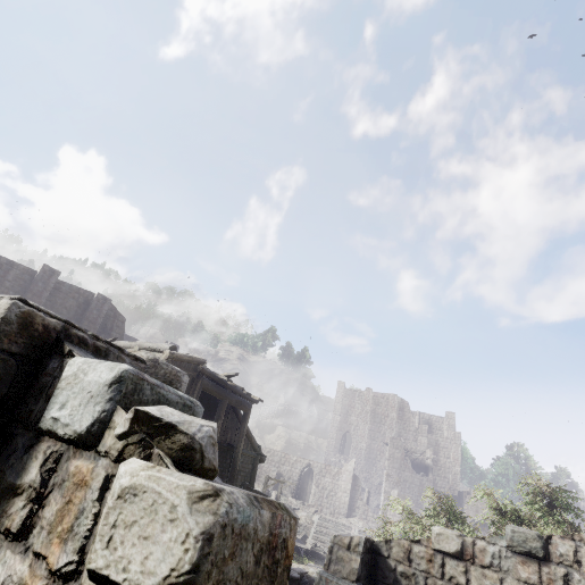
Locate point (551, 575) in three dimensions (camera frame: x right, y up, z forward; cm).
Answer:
(505, -552, 777)

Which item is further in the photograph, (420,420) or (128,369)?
(420,420)

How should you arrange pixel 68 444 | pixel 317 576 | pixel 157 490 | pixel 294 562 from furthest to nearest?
1. pixel 294 562
2. pixel 317 576
3. pixel 68 444
4. pixel 157 490

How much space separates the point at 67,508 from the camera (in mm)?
1794

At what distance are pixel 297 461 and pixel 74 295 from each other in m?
32.1

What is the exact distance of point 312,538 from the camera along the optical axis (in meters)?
36.2

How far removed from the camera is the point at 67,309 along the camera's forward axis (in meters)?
26.7

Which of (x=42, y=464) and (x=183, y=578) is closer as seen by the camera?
(x=183, y=578)

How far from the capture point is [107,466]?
181 centimetres

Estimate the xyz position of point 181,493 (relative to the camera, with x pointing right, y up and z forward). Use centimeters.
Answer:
(-46, -81, 151)

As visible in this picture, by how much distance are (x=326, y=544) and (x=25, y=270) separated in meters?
35.3

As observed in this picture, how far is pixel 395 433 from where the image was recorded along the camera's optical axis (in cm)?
6343

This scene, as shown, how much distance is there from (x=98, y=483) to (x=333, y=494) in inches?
1862

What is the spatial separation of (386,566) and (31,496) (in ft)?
30.9

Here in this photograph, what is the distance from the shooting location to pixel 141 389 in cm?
212

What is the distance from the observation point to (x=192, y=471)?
1.81 metres

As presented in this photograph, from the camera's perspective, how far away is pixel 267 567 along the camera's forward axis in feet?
5.60

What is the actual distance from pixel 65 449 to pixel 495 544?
9530 mm

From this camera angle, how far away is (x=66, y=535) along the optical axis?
1.72 meters

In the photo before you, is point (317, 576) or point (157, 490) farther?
point (317, 576)

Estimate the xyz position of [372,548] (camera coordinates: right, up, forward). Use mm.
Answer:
(1852, -6028, 9113)

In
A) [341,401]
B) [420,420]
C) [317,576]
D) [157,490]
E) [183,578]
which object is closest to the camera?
[183,578]

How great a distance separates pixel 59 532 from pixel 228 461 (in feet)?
74.7
